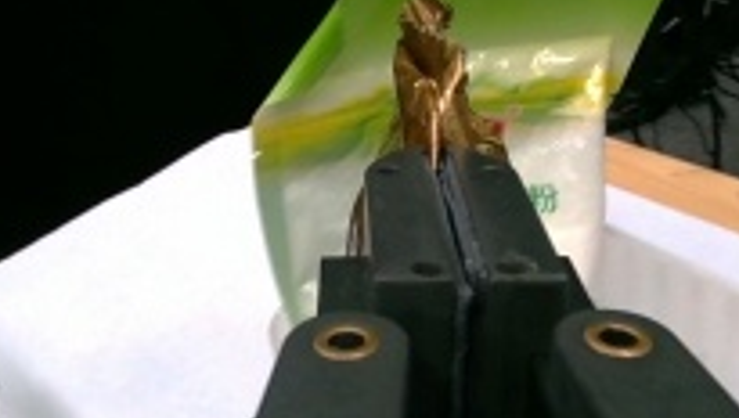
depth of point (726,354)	29.3 centimetres
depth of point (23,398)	42.1 centimetres
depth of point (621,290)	32.2 centimetres
